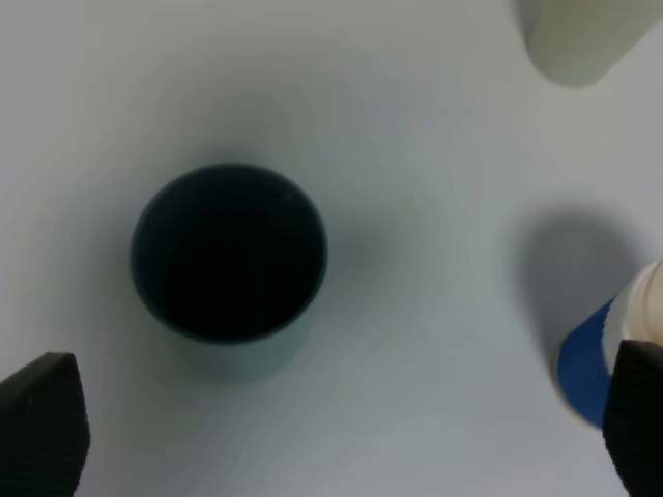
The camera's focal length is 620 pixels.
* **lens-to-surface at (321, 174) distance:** 35.0cm.
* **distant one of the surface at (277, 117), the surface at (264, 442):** The surface at (277, 117).
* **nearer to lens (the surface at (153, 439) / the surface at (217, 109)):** The surface at (153, 439).
